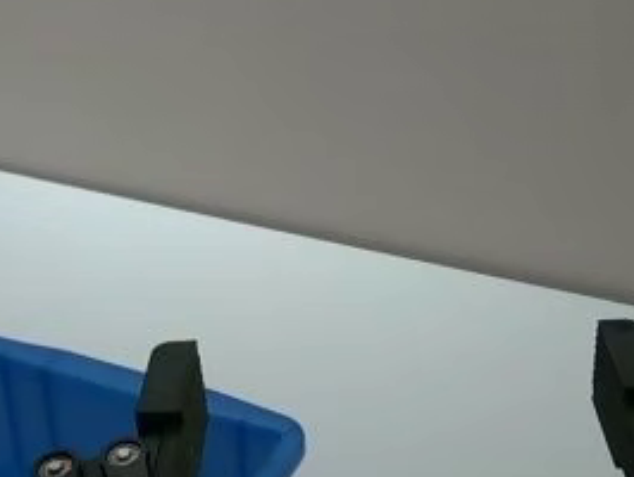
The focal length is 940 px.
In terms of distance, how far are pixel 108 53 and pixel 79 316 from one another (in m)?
0.194

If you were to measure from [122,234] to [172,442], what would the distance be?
524mm

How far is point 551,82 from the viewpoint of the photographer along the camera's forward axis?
546 mm

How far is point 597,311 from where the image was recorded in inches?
22.84

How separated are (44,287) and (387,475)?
0.866 ft

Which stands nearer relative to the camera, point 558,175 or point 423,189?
point 558,175

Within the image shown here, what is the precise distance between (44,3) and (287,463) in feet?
1.406

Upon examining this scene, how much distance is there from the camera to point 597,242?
583 millimetres

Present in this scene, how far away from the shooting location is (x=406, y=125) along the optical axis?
599 mm

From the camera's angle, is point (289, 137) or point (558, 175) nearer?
point (558, 175)

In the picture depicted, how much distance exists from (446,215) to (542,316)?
0.299ft

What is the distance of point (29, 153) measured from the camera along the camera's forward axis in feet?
2.431

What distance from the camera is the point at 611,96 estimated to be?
1.757ft

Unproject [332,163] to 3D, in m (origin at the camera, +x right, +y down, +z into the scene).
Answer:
(0.011, -0.051, 0.635)

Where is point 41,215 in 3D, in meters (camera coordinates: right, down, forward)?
(-0.197, -0.018, 0.689)

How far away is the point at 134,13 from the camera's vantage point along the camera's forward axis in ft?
2.106

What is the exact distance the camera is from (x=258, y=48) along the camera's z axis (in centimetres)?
61.7

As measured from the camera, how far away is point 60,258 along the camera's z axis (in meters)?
0.643

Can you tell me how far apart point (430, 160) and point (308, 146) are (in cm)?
8.6

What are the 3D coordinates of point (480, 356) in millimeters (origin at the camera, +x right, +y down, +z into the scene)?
(94, 67, 546)

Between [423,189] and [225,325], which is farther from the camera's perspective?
[423,189]
